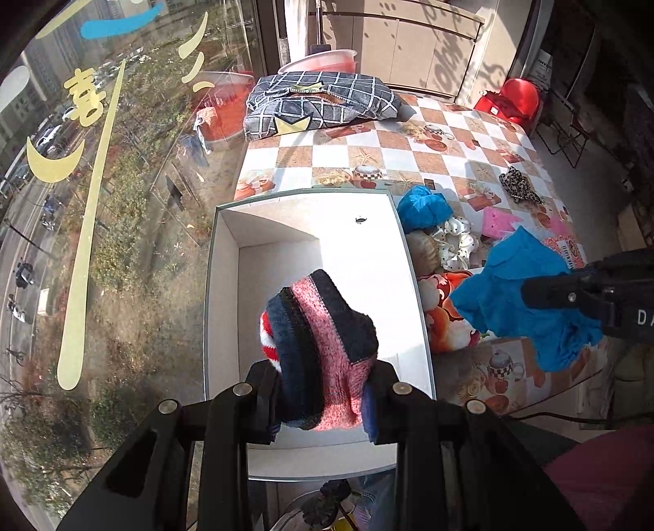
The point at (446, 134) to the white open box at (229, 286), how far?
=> About 0.551 meters apart.
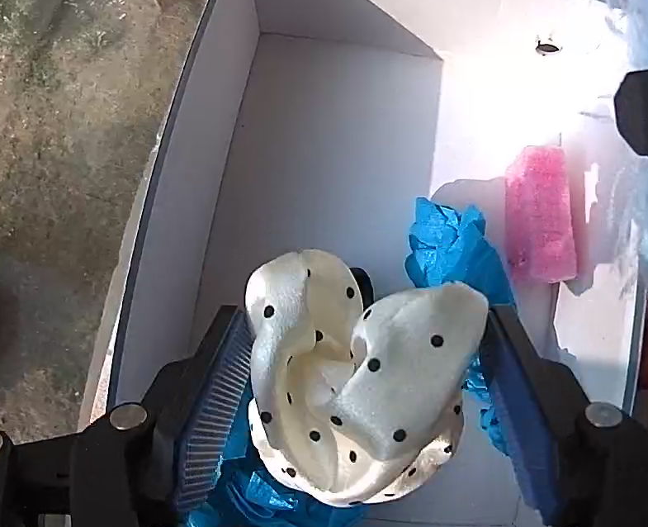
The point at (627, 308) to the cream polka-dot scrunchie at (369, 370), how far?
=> About 0.136 meters apart.
